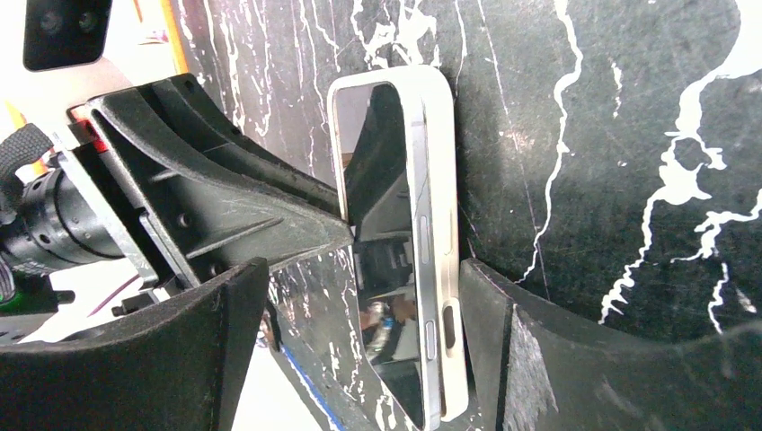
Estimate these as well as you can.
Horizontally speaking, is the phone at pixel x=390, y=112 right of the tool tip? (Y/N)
Y.
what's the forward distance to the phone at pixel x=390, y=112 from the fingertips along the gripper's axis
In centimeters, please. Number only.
2.9
